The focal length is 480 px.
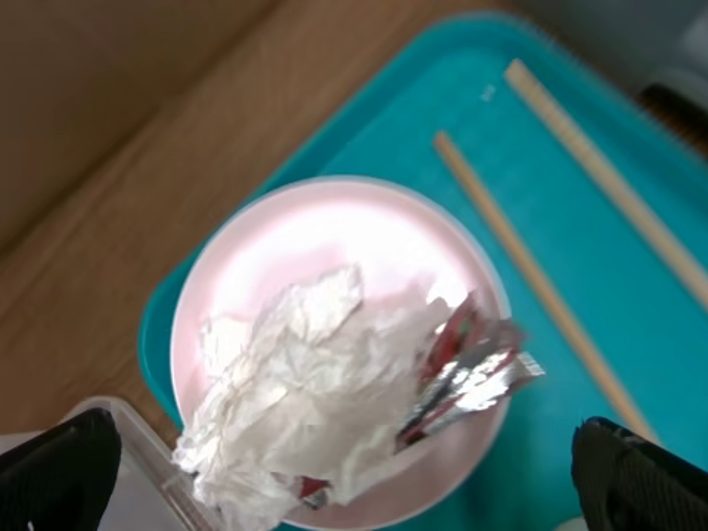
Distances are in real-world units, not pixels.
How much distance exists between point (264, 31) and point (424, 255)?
0.192 metres

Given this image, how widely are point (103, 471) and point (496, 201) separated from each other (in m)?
0.243

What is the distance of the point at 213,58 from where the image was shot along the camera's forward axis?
32.6cm

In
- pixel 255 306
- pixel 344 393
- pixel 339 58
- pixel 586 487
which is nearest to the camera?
pixel 586 487

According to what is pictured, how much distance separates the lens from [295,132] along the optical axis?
31.0 centimetres

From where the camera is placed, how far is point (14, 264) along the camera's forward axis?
1.077ft

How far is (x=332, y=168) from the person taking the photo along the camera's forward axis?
30.0cm

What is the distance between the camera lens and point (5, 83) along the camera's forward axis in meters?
0.243

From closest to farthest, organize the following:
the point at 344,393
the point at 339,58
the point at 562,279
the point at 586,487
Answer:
the point at 586,487
the point at 344,393
the point at 562,279
the point at 339,58

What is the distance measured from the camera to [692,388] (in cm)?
24.7

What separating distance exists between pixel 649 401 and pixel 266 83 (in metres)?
0.296

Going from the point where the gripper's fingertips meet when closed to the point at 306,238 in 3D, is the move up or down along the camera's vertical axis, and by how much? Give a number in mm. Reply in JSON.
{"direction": "up", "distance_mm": 51}

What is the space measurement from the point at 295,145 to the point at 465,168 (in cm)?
10.8

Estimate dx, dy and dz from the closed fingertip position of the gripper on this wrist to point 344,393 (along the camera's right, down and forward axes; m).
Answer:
(-0.003, 0.031, 0.148)

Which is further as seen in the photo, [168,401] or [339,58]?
[339,58]

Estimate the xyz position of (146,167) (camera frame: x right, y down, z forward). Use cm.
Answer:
(-14.2, -6.7, 32.4)

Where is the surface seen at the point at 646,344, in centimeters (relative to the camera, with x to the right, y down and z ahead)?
(15.5, 4.2, 25.4)

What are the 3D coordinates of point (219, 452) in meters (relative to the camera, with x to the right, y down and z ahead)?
(-0.068, 0.094, 0.240)

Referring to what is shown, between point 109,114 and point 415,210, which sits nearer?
point 415,210

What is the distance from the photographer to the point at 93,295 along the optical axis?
0.314 m

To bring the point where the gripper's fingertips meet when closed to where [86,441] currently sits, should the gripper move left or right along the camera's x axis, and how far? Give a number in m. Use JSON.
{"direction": "left", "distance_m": 0.045}

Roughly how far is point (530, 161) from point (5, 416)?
37.1 cm

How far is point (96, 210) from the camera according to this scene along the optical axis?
0.325m

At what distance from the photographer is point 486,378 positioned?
220 millimetres

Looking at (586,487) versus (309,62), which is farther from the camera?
(309,62)

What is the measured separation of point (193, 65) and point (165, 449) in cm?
24.7

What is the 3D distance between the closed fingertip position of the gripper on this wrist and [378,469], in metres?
0.147
